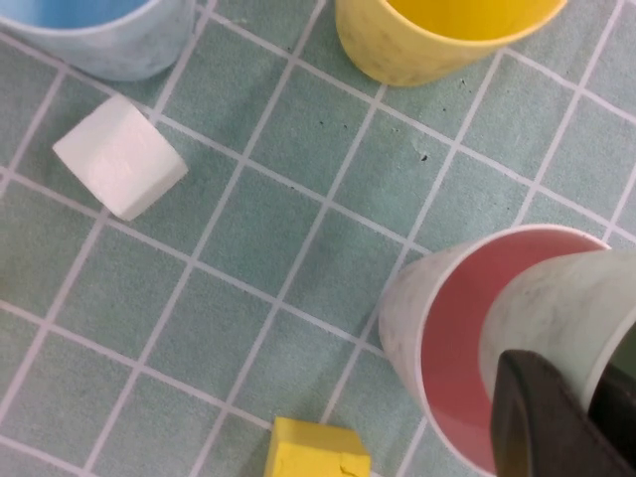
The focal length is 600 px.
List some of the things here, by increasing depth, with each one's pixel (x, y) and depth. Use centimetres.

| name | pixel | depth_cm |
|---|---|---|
| blue cup | [109, 40] | 19.9 |
| yellow cube | [296, 448] | 23.0 |
| white cube | [115, 152] | 23.3 |

